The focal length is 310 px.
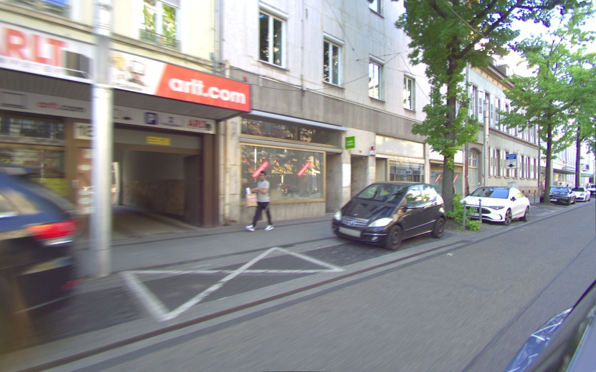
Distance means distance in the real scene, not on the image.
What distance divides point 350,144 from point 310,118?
2.36 meters

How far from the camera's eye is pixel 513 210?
11.8 meters

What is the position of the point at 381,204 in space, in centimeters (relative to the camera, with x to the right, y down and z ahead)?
(219, 54, 772)

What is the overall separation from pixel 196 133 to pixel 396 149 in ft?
36.9

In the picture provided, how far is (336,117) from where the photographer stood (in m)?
13.4

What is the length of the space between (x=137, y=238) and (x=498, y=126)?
30535 millimetres

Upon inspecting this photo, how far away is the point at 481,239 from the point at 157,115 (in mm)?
9616

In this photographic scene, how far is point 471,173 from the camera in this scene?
24467mm

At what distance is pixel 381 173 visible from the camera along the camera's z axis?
16.5 metres

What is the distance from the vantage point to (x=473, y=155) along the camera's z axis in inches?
1028

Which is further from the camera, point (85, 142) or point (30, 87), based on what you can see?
point (85, 142)

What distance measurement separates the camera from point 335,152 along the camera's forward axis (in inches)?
552

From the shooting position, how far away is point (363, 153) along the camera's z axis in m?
14.7

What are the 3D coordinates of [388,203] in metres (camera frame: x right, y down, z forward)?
(2.38, 0.50, 7.72)

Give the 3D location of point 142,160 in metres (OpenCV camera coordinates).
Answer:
(-7.34, -1.03, 14.92)

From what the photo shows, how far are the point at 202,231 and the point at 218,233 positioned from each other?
0.63 metres

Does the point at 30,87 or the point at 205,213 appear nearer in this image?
the point at 30,87

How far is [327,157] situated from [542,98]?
1996cm

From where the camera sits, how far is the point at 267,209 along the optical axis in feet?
30.2

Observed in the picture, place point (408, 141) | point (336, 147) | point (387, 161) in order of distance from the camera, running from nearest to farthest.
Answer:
point (336, 147)
point (387, 161)
point (408, 141)

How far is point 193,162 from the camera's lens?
9824 mm

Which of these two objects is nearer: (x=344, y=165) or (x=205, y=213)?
(x=205, y=213)

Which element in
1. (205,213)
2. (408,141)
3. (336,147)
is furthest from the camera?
(408,141)
